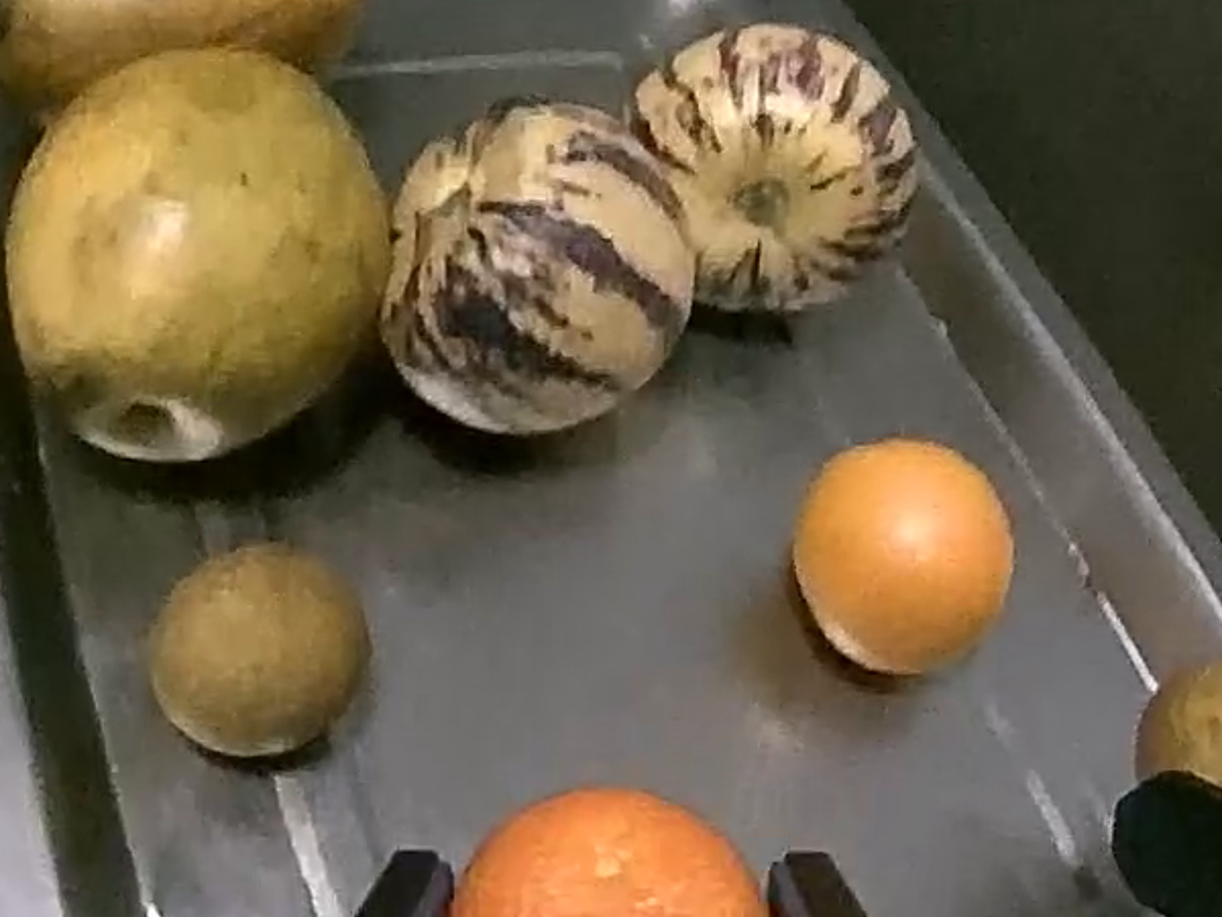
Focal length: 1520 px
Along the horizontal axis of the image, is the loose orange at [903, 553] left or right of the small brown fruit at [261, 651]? right
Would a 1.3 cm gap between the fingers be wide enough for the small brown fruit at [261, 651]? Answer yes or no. No
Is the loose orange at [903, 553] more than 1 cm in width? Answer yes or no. Yes
